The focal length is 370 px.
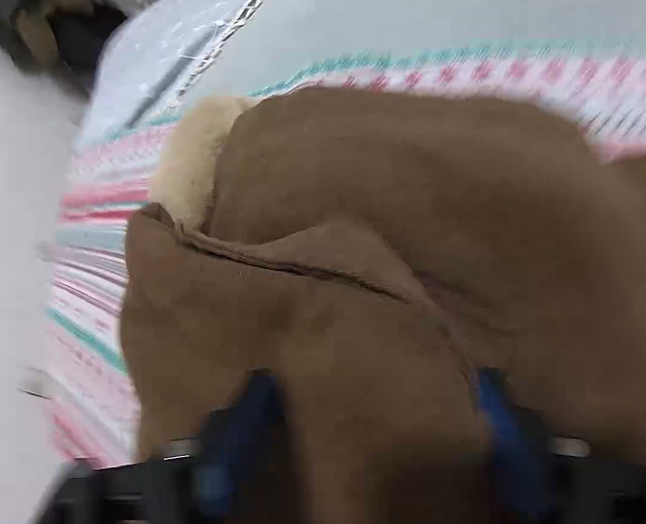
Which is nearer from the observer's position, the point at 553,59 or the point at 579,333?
the point at 579,333

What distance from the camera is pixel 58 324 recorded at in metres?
0.375

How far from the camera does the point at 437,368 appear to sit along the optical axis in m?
0.095

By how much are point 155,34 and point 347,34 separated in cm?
61.3

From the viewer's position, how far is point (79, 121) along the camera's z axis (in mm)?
1565

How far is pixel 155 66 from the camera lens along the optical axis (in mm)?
501

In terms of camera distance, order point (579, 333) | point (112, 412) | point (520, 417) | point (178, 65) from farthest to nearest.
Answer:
point (178, 65) → point (112, 412) → point (579, 333) → point (520, 417)

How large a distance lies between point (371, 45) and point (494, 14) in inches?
3.74

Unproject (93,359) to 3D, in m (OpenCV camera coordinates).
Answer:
(-0.231, 0.091, 0.309)

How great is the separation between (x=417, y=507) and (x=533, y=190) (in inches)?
4.11

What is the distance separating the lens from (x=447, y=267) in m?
0.117

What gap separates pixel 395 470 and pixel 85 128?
81.9cm

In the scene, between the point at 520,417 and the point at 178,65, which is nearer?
the point at 520,417

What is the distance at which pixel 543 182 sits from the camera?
0.354 feet

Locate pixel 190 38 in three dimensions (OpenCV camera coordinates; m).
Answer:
(-0.212, -0.337, 0.468)

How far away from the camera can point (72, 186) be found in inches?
19.69

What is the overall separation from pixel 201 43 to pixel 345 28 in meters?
0.264

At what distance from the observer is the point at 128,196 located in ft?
1.175

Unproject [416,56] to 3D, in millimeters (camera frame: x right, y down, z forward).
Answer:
(59, -143, 222)

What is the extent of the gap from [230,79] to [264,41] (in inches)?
2.11

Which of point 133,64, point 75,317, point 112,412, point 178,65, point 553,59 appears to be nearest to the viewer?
point 553,59

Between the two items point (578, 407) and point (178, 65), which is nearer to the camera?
point (578, 407)

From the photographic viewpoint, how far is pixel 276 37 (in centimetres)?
32.4
